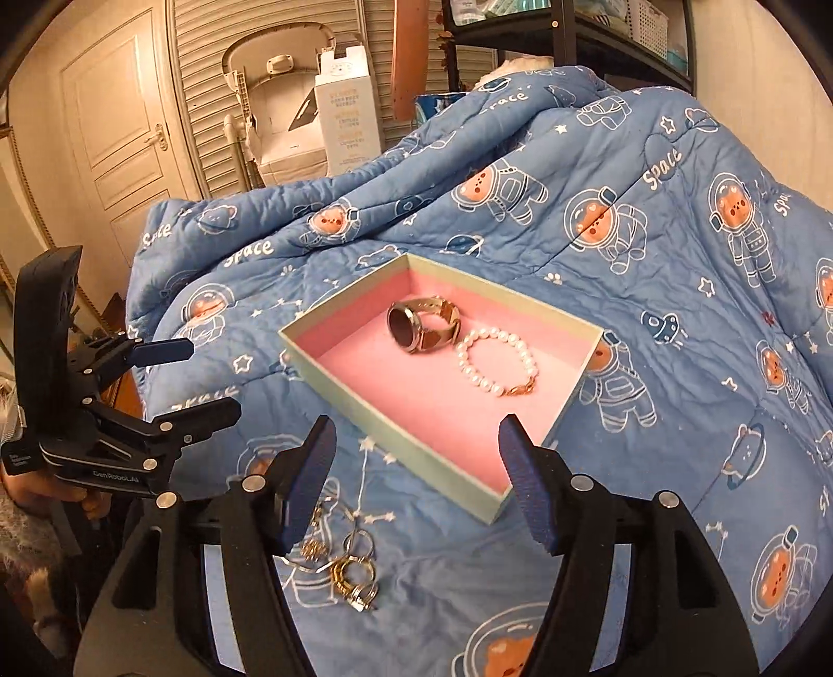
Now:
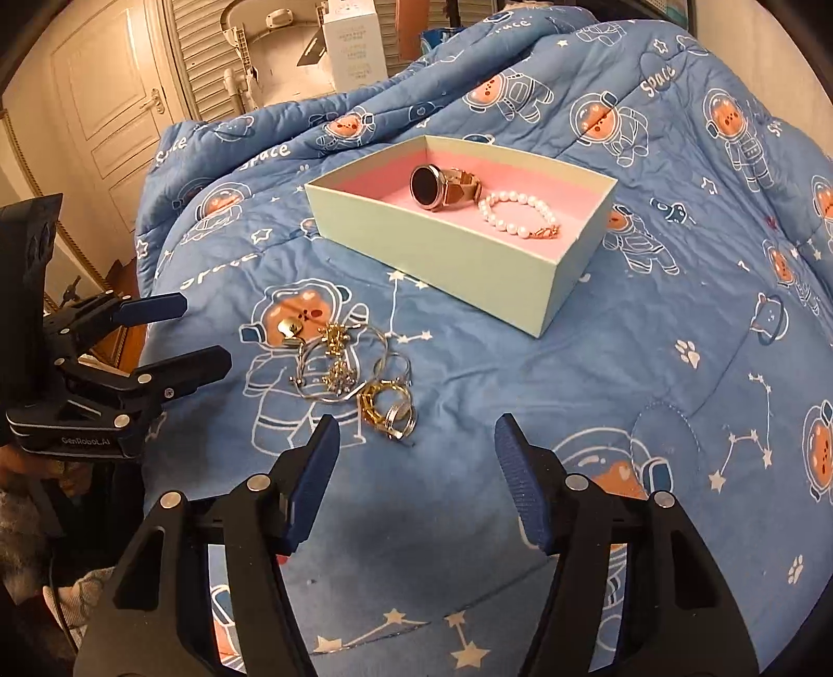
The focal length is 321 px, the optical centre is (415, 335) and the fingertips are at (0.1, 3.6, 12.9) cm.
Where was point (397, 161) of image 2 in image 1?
[377, 288]
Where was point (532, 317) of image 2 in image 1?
[486, 506]
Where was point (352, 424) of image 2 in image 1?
[326, 588]
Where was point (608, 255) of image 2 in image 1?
[583, 412]
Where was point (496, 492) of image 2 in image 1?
[435, 647]
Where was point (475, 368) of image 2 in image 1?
[427, 556]
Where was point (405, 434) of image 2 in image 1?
[368, 601]
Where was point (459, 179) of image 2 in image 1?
[438, 314]
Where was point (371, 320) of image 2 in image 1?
[341, 495]
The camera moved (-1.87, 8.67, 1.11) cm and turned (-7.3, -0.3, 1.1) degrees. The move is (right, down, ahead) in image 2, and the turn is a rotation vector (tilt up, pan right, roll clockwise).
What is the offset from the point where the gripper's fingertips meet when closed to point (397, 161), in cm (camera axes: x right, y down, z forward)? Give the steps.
Match in image 1: (377, 288)
Lens distortion: too large to triangulate
Depth by eye ~ 27.7 cm
Right of the camera ~ -1.7 cm
Down from the camera ~ -16.8 cm
Offset = (right, down, depth) - fingertips = (-1.7, -16.8, 27.7) - (0.1, 3.6, 12.9) = (-1.8, -20.4, 14.8) cm
Is that point where the fingertips would close? no
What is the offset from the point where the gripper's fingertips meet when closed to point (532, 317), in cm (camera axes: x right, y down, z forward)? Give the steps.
Match in image 1: (486, 506)
Lens distortion: too large to triangulate
Depth by eye ~ 15.4 cm
Right of the camera ~ 5.9 cm
Down from the camera ~ -0.9 cm
Offset = (right, down, depth) - fingertips = (5.9, -0.9, 15.4) - (0.1, 3.6, 12.9) = (5.8, -4.5, 2.5) cm
Is that point where the fingertips would close? no
